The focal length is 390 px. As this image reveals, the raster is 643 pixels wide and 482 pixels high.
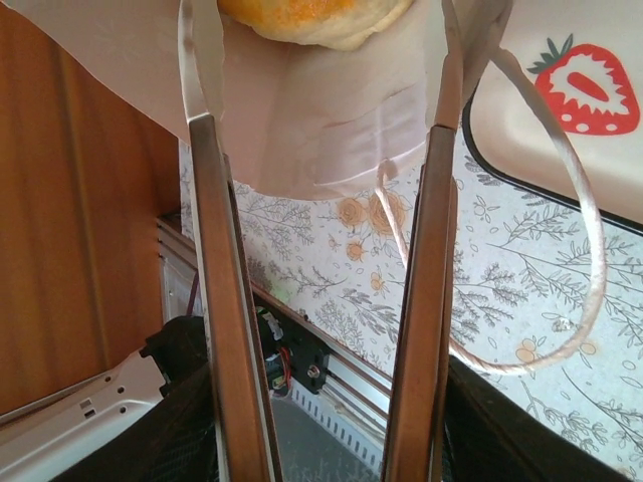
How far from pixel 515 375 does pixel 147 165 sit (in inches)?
23.50

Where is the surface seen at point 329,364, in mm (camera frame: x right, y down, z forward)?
(7, 136, 445)

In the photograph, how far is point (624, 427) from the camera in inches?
9.91

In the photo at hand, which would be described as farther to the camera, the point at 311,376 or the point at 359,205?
the point at 311,376

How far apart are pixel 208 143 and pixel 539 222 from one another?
24.0 centimetres

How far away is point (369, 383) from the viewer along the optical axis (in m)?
0.408

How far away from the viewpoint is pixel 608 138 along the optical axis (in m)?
0.220

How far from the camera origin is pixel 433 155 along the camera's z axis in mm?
90

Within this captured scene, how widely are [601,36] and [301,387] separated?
1.443 feet

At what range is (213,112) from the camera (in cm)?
9.6

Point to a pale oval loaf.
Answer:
[312,15]

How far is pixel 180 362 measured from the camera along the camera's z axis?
38.9 centimetres

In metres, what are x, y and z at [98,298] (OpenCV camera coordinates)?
(-0.381, 0.092, 0.661)

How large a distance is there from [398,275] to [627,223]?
17.6cm

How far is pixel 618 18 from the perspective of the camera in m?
0.206

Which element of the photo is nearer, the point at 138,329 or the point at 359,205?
the point at 359,205

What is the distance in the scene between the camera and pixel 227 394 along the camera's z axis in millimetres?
73

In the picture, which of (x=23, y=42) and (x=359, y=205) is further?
(x=23, y=42)
